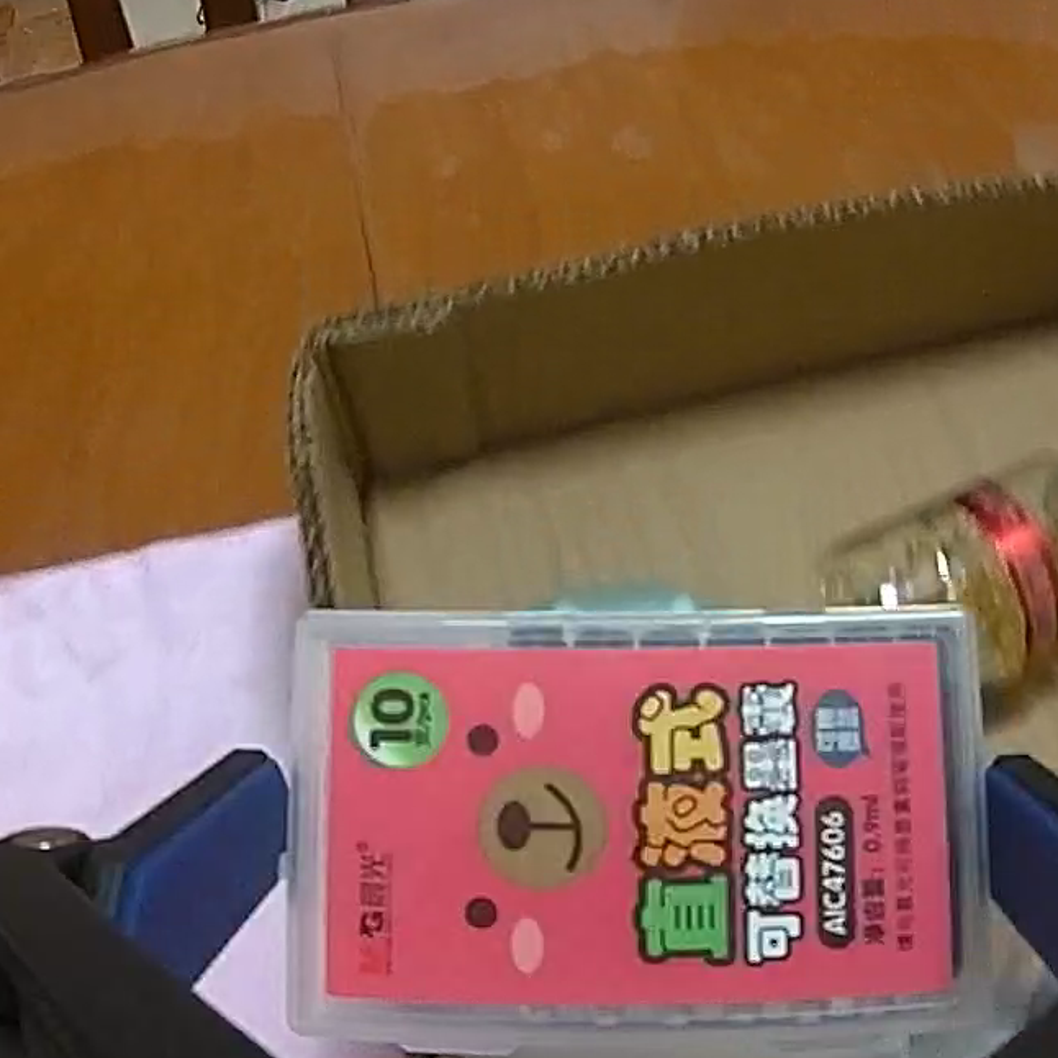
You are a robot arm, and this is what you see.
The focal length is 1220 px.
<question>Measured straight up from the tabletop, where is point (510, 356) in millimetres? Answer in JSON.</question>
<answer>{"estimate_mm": 50}</answer>
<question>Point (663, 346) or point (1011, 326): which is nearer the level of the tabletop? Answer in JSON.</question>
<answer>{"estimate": "point (1011, 326)"}</answer>
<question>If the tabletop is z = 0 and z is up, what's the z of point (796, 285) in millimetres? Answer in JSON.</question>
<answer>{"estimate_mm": 52}</answer>
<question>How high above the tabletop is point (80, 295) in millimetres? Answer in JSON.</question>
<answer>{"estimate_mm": 0}</answer>
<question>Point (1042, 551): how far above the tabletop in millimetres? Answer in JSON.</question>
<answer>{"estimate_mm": 59}</answer>
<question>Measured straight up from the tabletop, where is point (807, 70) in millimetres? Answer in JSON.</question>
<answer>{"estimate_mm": 0}</answer>
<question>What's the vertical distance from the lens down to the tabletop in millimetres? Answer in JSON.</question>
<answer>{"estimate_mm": 284}</answer>
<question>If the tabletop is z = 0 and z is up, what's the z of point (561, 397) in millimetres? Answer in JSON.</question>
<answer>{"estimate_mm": 30}</answer>
